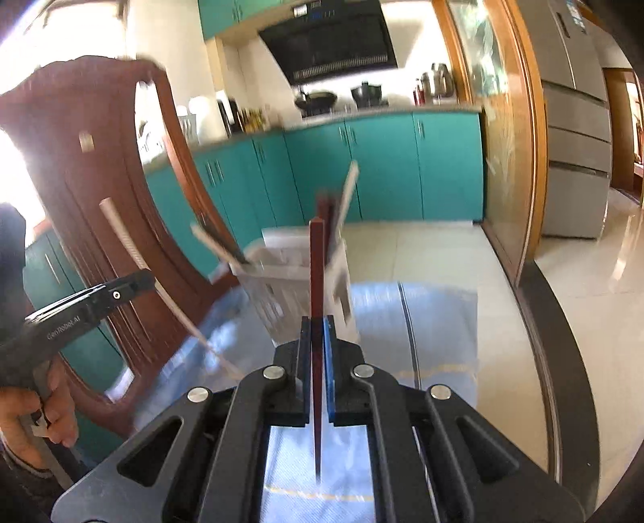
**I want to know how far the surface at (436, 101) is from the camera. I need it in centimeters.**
Roughly 137.6 centimeters.

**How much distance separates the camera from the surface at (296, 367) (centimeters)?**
Roughly 8.9 centimeters.

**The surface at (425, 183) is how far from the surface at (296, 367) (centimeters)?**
Roughly 155.4 centimeters.

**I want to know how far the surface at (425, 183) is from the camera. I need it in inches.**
Roughly 54.6 inches.

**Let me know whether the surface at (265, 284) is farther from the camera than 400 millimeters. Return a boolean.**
False

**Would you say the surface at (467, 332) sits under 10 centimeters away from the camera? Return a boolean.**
False

